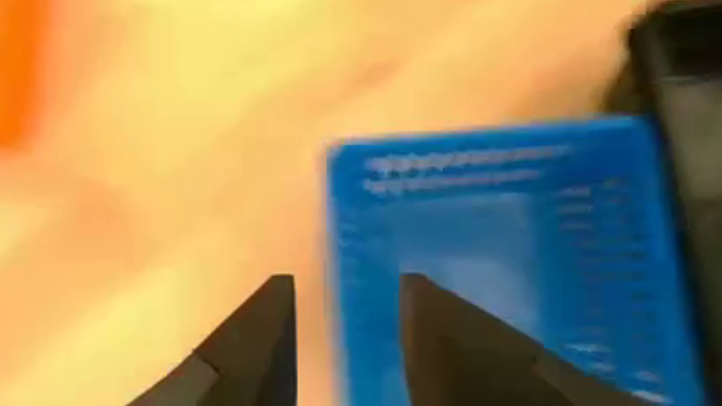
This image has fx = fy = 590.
1. At which pixel can you see the blue basket, and how far away, in inches?
(514, 301), 10in
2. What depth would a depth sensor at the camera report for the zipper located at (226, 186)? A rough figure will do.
No zipper in view, so I can't say.
